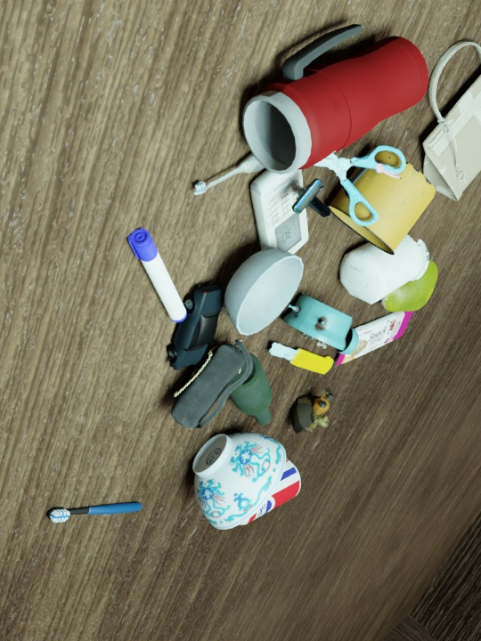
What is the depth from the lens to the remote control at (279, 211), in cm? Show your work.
Opposite edges: (274, 171), (284, 250)
Physical size parallel to the image plane ≈ 8.9 cm
Apparent size = √((284 − 274)² + (250 − 171)²) = 80 px
Focal length ≈ 820 px
Depth = focal length × physical size / apparent size = 820 × 8.9 / 80 = 91.2 cm
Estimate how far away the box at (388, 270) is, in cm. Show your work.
Opposite edges: (343, 287), (424, 242)
Physical size parallel to the image plane ≈ 12.9 cm
Apparent size = √((424 − 343)² + (287 − 242)²) = 93 px
Depth = focal length × physical size / apparent size = 820 × 12.9 / 93 = 113.7 cm
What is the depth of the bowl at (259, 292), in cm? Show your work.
Opposite edges: (295, 254), (236, 330)
Physical size parallel to the image plane ≈ 10.6 cm
Apparent size = √((295 − 236)² + (330 − 254)²) = 96 px
Depth = focal length × physical size / apparent size = 820 × 10.6 / 96 = 90.5 cm
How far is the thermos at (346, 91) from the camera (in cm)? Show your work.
Opposite edges: (249, 150), (416, 46)
Physical size parallel to the image plane ≈ 19.4 cm
Apparent size = √((416 − 249)² + (150 − 46)²) = 197 px
Depth = focal length × physical size / apparent size = 820 × 19.4 / 197 = 80.8 cm
